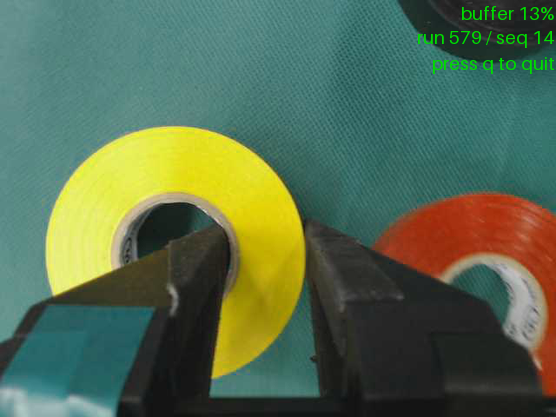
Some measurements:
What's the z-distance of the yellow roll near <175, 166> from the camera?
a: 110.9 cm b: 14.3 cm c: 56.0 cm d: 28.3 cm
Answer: b
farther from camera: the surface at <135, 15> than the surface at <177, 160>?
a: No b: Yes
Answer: b
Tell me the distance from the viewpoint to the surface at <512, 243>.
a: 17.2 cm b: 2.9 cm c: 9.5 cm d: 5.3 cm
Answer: a
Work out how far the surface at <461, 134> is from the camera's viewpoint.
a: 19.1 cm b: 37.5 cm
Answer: a
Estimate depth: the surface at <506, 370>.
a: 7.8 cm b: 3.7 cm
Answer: a
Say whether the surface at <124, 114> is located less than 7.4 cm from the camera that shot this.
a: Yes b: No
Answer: b
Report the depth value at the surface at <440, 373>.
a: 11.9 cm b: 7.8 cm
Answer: b
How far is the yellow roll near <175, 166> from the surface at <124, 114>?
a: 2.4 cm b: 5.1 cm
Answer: b
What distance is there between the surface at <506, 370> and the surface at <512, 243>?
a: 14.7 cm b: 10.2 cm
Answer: b
